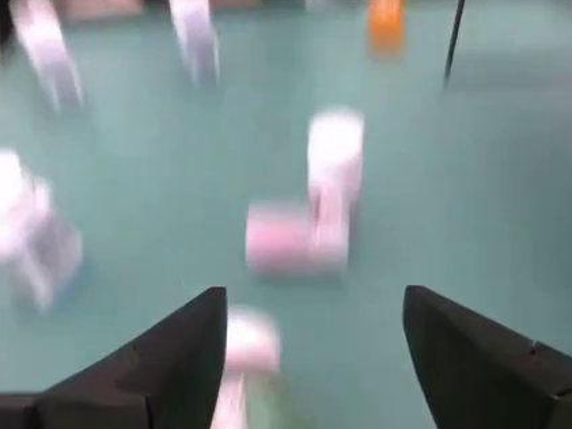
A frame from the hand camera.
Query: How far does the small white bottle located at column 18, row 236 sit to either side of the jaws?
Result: Probably 151 mm to the left.
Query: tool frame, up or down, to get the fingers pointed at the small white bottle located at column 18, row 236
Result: Go down.
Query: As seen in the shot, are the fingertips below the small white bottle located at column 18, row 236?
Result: Yes.
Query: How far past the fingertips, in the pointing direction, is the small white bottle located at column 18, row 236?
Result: Looks like 128 mm.
